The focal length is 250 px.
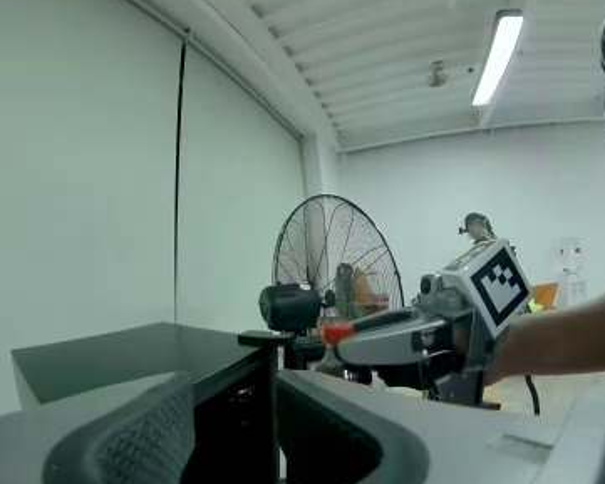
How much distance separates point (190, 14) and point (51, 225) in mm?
1344

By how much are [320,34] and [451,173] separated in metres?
2.386

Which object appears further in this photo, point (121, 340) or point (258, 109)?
point (258, 109)

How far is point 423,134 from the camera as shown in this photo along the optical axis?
3.151 m

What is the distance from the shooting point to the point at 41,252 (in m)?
0.511

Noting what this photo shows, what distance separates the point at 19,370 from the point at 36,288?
48.4cm

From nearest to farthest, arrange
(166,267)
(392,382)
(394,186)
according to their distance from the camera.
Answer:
(392,382) → (166,267) → (394,186)

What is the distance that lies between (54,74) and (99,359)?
0.975 meters

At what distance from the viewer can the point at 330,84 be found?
7.764ft

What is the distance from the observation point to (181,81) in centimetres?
113.9

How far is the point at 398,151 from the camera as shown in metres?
3.367

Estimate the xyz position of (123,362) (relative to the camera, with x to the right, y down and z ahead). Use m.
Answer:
(-0.261, 0.185, 0.294)

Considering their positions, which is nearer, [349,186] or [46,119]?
[46,119]

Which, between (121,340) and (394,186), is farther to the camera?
(394,186)

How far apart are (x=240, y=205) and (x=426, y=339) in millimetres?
1516

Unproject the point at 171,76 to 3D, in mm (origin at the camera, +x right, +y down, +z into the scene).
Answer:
(-639, -886, 1068)

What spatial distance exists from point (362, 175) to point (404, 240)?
103.0cm

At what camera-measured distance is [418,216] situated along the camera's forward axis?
3.264 metres

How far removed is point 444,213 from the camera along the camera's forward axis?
3.175 meters

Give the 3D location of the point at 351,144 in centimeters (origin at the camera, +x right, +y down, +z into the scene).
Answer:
(69.4, -132.6, 343.1)

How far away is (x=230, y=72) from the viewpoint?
1546 millimetres

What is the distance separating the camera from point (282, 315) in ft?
2.741

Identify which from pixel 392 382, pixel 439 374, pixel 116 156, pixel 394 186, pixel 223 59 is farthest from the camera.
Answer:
pixel 394 186
